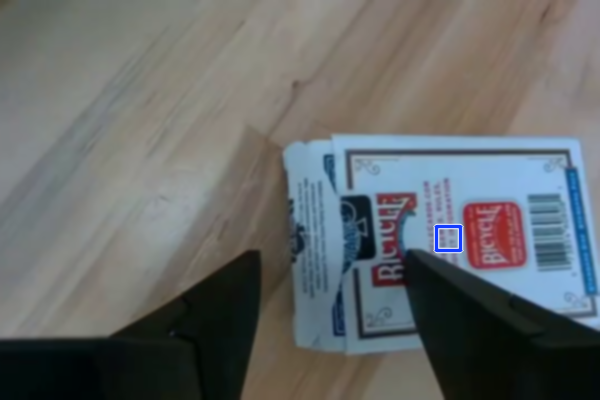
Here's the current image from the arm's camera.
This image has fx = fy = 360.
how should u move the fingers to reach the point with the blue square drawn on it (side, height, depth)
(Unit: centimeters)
right 3.5 cm, up 0.6 cm and forward 0.7 cm
